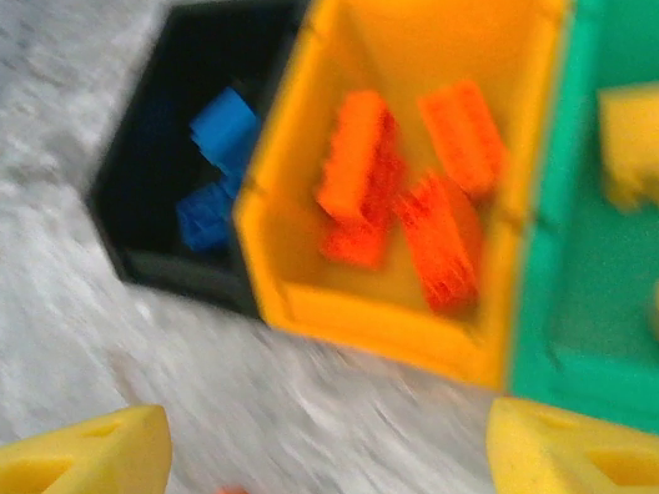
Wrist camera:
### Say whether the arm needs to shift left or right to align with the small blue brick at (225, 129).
Left

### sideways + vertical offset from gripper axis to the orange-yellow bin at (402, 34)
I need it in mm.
43 mm right; 61 mm up

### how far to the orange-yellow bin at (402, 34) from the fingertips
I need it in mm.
227 mm

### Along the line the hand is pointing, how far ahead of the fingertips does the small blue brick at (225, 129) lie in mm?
246 mm

